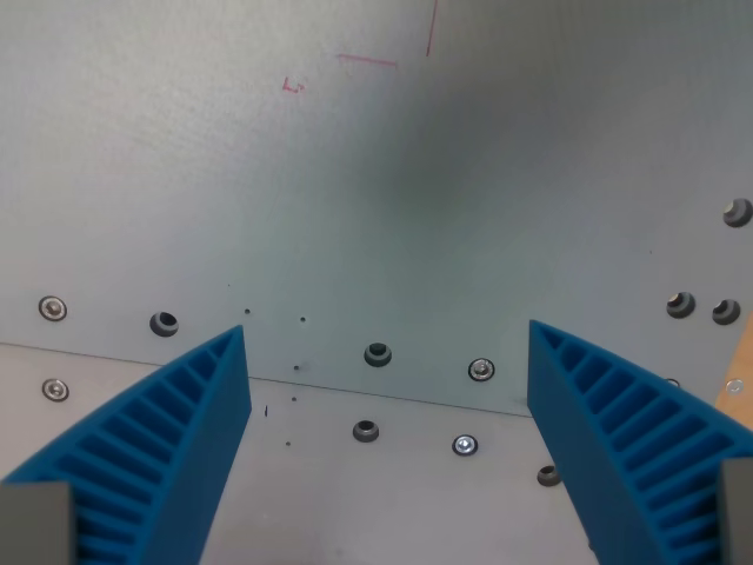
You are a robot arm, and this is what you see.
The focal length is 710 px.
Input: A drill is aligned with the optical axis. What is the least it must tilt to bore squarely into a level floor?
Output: 21 deg
